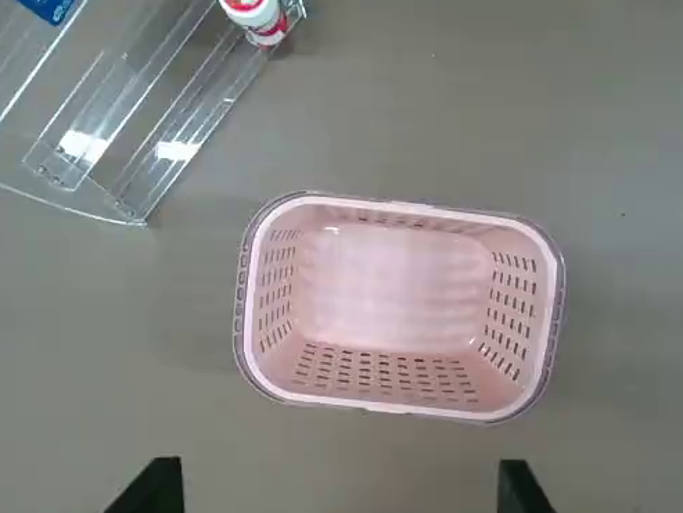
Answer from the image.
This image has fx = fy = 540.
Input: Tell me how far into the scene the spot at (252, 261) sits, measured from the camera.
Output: I'd estimate 19.4 inches.
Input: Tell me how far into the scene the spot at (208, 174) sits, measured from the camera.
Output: I'd estimate 26.2 inches.
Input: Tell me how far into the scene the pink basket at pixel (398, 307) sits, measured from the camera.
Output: I'd estimate 26.0 inches.
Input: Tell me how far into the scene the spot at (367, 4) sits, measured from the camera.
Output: I'd estimate 25.4 inches.
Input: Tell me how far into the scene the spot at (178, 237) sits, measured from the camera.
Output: I'd estimate 26.4 inches.
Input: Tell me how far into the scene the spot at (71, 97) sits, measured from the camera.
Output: I'd estimate 25.9 inches.
